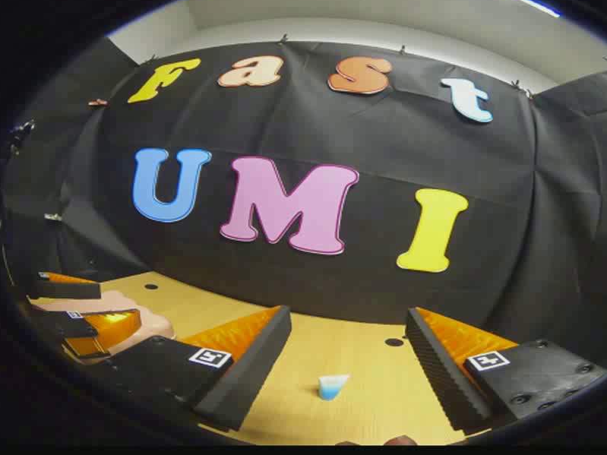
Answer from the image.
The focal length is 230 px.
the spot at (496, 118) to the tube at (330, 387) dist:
39.3 inches
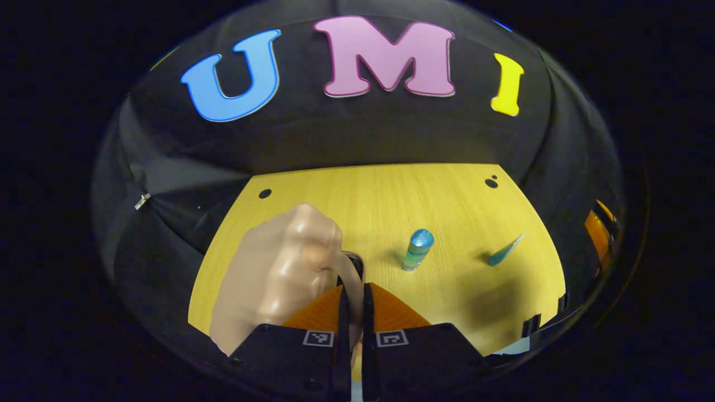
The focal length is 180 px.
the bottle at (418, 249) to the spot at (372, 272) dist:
5.9 inches
